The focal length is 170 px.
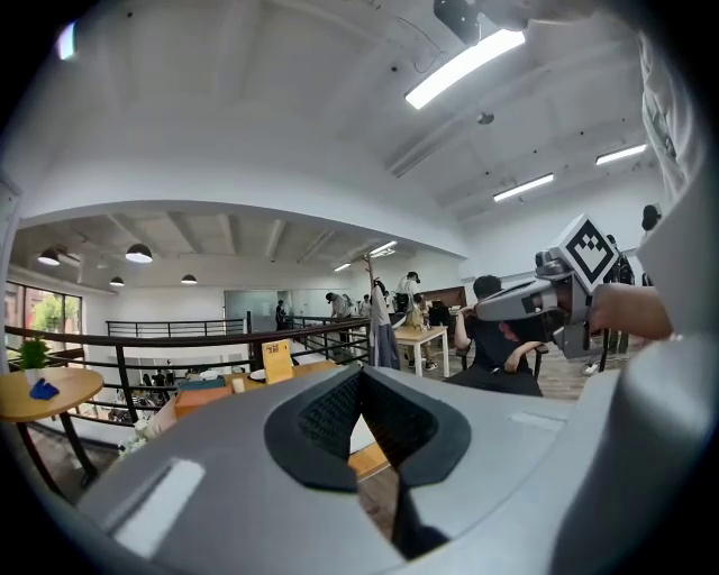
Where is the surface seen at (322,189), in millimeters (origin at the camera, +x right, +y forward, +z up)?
(-417, 1874, 1149)

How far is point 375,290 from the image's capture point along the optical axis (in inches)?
65.59

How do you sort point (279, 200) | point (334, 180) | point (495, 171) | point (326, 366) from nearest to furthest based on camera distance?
point (326, 366) < point (279, 200) < point (334, 180) < point (495, 171)

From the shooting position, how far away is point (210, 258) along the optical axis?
4.788 m

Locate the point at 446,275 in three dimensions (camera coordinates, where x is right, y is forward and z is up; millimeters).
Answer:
(2708, 4791, 247)

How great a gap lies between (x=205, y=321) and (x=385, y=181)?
263.01 inches

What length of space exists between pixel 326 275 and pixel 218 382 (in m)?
6.058

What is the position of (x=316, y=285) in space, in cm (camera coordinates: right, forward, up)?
(-160.3, 646.3, -7.8)

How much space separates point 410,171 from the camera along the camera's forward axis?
2758 millimetres

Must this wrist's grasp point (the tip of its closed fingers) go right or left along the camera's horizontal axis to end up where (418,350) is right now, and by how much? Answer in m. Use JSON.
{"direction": "right", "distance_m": 0.677}

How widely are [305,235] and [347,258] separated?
1.777 meters

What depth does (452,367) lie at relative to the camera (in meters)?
2.412

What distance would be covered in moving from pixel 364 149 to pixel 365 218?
1.416m

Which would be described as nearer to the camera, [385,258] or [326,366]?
[326,366]

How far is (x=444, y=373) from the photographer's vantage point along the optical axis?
7.443 feet

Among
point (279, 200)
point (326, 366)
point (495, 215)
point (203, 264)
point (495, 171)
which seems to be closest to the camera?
point (326, 366)

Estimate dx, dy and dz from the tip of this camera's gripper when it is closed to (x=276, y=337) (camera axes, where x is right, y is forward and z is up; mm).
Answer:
(-713, 1254, -418)

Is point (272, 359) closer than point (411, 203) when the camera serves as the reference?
Yes

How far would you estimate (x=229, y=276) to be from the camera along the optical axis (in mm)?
5163

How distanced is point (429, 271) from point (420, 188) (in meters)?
2.763

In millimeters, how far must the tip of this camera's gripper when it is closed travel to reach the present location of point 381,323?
1515

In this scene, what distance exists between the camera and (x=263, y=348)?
828mm

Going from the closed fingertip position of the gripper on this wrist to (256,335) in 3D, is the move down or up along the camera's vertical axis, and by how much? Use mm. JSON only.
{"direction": "down", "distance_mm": 386}

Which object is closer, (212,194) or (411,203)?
(212,194)

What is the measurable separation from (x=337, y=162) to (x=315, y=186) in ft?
2.200

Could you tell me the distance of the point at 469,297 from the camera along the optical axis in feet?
13.907

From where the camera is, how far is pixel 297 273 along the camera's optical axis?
6390 millimetres
